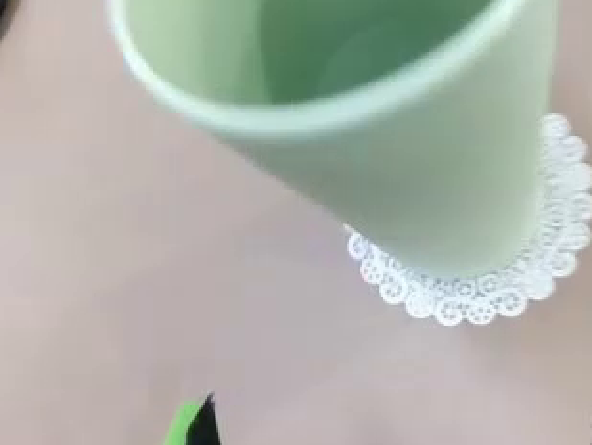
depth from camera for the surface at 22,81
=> 37.9 cm
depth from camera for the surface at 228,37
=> 16.5 cm
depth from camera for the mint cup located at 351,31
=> 20.2 cm
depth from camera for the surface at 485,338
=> 24.3 cm
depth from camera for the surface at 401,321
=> 25.7 cm
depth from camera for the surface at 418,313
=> 25.4 cm
